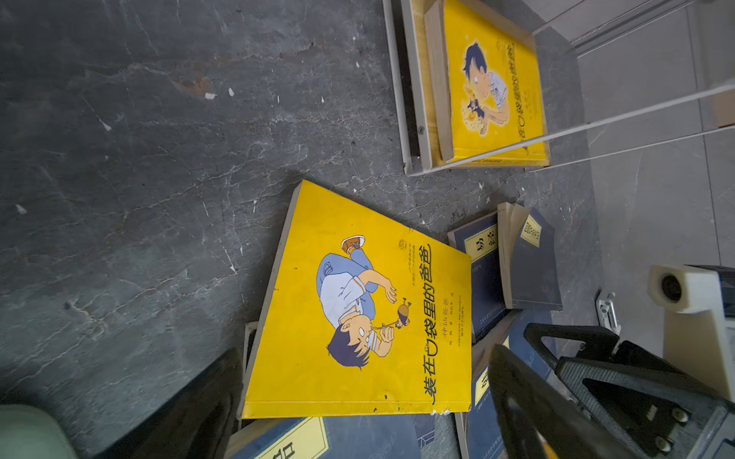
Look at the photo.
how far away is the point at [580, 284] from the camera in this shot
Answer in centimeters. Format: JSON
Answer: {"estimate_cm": 55.0}
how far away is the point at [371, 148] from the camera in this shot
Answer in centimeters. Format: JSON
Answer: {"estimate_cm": 25.3}
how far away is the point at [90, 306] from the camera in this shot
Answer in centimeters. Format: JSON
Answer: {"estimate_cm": 13.7}
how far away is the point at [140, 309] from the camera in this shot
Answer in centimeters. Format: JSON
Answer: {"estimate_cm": 14.8}
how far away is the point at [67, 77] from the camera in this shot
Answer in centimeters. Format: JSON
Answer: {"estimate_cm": 13.8}
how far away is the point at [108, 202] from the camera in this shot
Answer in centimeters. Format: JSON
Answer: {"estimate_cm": 14.4}
